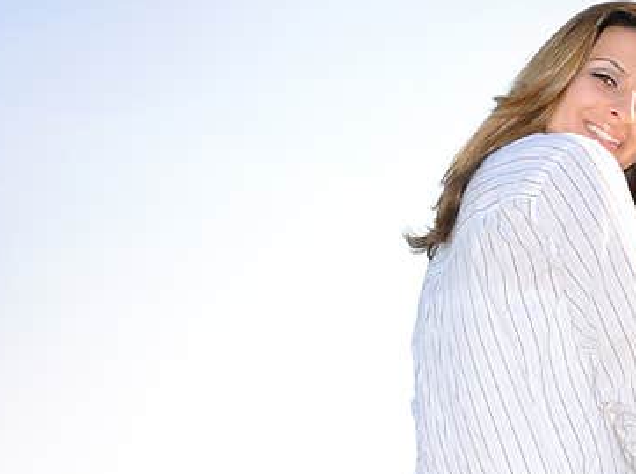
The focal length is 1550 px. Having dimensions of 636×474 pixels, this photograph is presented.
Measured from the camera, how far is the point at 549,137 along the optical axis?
6.86 ft

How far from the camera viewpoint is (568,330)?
6.52 feet

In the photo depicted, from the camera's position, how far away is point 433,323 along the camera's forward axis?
212 cm

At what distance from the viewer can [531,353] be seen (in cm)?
198

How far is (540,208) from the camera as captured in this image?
78.2 inches

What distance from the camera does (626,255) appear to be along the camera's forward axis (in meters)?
1.99

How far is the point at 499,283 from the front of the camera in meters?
2.01

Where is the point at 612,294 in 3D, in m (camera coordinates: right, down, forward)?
(0.38, 0.07, 1.97)

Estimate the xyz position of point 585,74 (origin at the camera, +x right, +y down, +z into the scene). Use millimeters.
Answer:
(418, -253, 2408)

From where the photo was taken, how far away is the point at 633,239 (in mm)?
2010

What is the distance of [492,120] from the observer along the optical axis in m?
2.43

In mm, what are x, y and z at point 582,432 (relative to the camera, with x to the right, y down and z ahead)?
(338, 250, 1960)
